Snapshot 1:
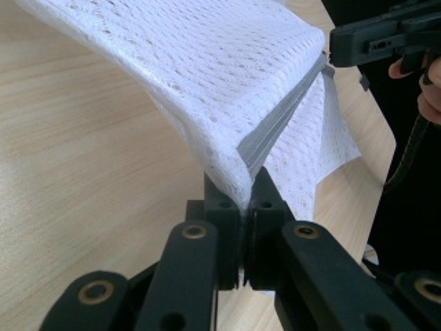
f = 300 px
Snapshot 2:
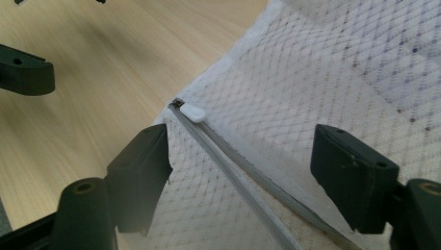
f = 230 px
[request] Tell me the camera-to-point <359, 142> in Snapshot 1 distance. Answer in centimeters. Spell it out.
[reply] thirty-nine centimetres
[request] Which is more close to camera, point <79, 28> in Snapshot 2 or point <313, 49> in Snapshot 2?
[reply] point <313, 49> in Snapshot 2
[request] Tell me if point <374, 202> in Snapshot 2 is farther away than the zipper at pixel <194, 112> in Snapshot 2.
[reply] no
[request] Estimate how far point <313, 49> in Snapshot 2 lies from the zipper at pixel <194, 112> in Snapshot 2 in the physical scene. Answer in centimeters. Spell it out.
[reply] nine centimetres
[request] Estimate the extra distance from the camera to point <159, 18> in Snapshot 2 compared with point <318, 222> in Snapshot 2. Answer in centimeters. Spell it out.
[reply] eight centimetres
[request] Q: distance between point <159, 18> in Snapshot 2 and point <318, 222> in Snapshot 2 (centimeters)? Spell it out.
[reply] twenty centimetres
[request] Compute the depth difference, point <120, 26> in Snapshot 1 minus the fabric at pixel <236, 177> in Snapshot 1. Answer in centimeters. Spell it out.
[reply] four centimetres
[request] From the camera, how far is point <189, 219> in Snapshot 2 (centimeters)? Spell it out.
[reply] fourteen centimetres
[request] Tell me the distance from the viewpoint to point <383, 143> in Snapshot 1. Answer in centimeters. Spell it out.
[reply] forty-seven centimetres
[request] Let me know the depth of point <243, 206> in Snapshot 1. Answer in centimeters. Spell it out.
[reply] nine centimetres
